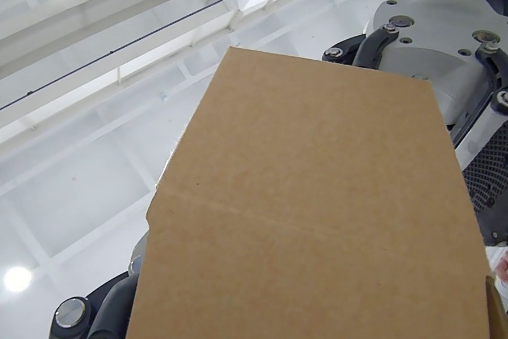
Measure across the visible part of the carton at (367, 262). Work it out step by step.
Physical size: about 7.7 cm
Opposite edges: (147, 221), (493, 287)
Size in the image = sqrt((493 - 147)^2 + (287 - 221)^2) = 352 px
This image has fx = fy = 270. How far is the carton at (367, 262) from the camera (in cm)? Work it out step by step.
Distance = focal length * physical size / size in the image = 270 * 7.7 / 352 = 5.9 cm
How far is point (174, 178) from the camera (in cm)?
6.7
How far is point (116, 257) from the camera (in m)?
3.594
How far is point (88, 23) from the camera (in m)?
3.197
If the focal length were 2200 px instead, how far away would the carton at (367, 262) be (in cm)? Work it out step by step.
Distance = focal length * physical size / size in the image = 2200 * 7.7 / 352 = 48.1 cm
